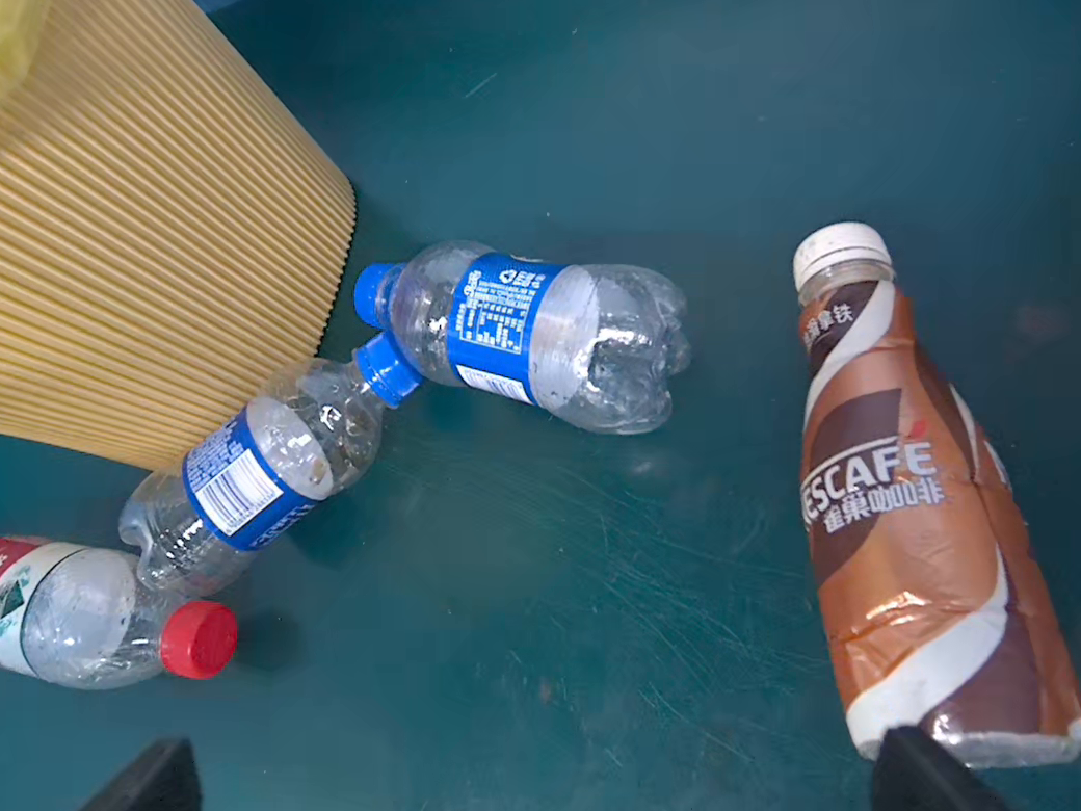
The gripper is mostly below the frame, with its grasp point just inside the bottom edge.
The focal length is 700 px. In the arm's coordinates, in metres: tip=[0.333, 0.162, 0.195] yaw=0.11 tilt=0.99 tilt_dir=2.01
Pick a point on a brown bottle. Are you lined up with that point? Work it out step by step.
Brown bottle: pixel (952, 662)
Where the gripper would land if lowered vertically: (731, 743)
Gap right in the image ≈ 0.066 m
Gap up in the image ≈ 0.018 m
Image right, in the arm's axes = (cos(yaw), sin(yaw)) = (cos(0.11), sin(0.11)) = (0.994, 0.110)
Image up, in the arm's axes = (-sin(yaw), cos(yaw)) = (-0.110, 0.994)
Move = gap right × image right + gap up × image up = 0.066 × (0.994, 0.110) + 0.018 × (-0.110, 0.994) = (0.064, 0.025) m
Goal = tip + move = (0.333, 0.162) + (0.064, 0.025) = (0.397, 0.187) m
Distance to move = √(0.064² + 0.025²) = 0.069 m
Lined up (within 0.02 m)? 0.069 ≥ 0.02, so no
